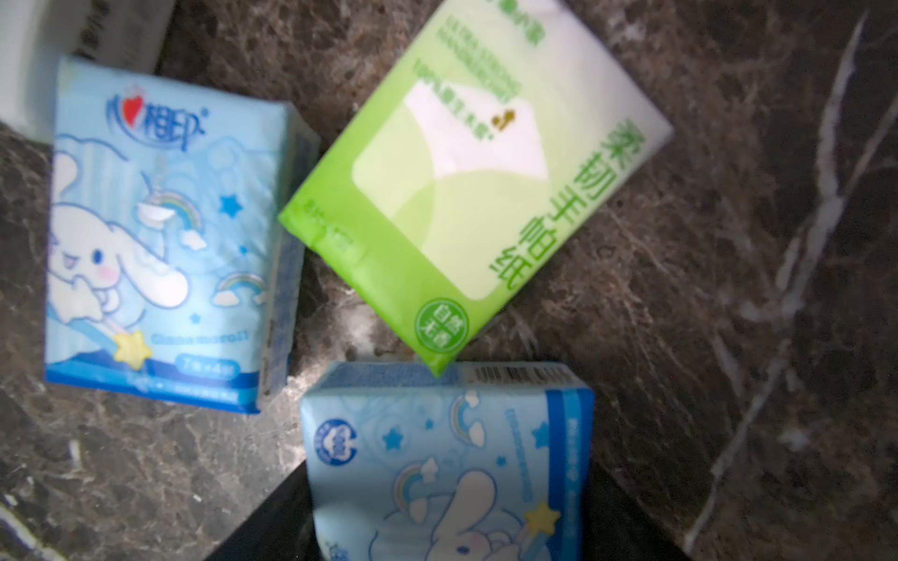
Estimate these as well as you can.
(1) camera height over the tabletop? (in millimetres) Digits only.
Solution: 98
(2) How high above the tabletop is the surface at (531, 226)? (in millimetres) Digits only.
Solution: 29
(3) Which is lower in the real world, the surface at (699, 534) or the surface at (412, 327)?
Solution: surface at (699, 534)
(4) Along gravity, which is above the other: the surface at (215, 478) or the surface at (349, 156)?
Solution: surface at (349, 156)
